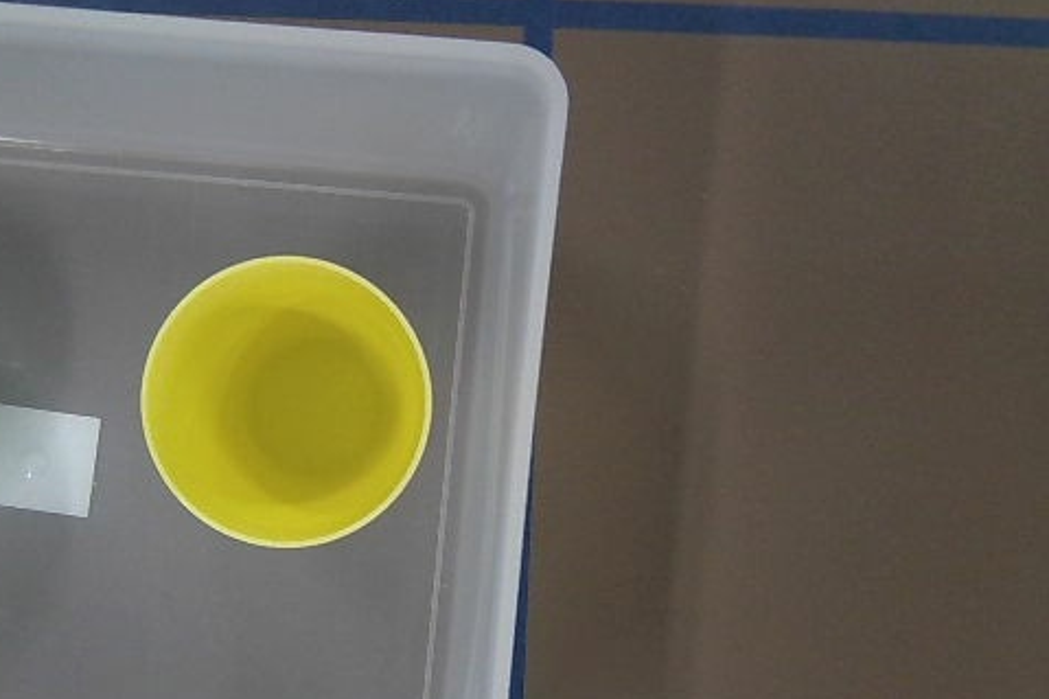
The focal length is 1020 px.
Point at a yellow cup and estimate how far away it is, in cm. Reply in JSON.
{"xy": [287, 380], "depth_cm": 34.7}
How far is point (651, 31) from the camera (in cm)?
34.7
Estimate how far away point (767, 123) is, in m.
0.346
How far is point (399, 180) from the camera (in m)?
0.346
